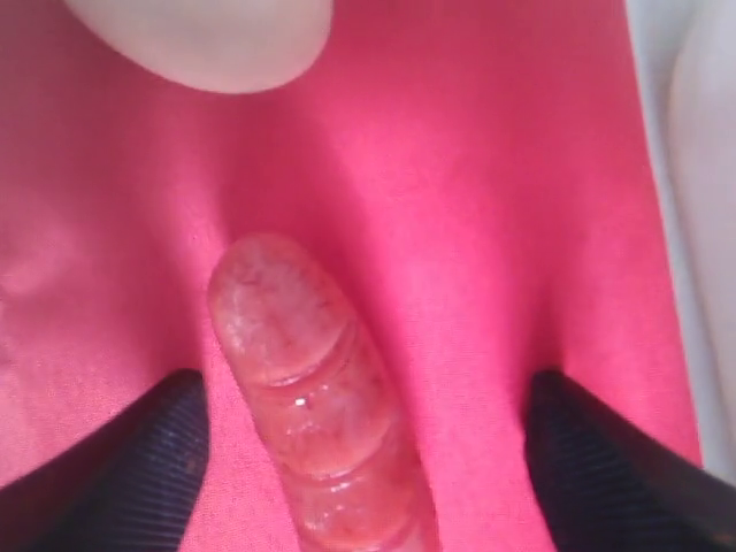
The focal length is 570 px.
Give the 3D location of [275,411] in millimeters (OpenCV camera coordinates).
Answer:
(-17, 29, 105)

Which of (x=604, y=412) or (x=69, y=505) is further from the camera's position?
(x=604, y=412)

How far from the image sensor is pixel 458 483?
128 mm

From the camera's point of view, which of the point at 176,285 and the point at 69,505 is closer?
the point at 69,505

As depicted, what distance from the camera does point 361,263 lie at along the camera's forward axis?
125 millimetres

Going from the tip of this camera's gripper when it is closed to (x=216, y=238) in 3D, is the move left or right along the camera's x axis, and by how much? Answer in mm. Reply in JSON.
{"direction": "left", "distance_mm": 34}

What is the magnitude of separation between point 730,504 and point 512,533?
0.067m

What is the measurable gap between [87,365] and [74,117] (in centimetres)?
5.3

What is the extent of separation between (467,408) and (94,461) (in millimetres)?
77

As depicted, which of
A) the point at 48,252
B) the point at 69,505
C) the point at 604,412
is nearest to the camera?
the point at 69,505

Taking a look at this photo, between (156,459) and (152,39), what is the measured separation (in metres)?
0.067

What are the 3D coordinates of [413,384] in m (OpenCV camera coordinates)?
(0.011, 0.029, 0.127)

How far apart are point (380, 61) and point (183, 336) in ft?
0.240

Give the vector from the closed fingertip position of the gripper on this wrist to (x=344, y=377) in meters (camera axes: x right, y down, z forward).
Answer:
(-0.006, -0.010, -0.014)

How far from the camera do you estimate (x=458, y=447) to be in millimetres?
128

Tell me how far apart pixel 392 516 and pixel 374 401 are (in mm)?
21

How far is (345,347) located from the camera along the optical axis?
0.107 meters

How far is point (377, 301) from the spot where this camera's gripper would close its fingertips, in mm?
23

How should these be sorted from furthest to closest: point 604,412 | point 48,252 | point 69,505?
point 48,252 > point 604,412 > point 69,505

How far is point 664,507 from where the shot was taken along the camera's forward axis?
0.232ft

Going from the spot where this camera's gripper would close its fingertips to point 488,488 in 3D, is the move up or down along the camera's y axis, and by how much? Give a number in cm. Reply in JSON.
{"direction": "down", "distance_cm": 1.9}

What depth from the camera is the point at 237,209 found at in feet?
0.405

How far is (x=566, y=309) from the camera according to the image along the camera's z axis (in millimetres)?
126

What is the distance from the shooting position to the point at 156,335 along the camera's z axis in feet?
0.408

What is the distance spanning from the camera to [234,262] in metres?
0.111

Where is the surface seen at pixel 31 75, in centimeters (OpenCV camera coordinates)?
(-7.0, -3.7, 12.0)

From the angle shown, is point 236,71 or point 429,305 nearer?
point 236,71
